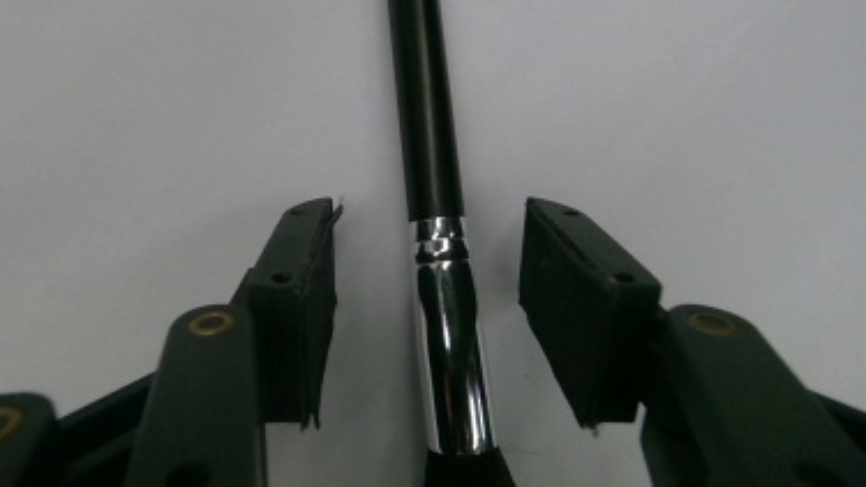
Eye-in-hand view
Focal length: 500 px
In reality, the silver ferrule is 1.0 cm wide.
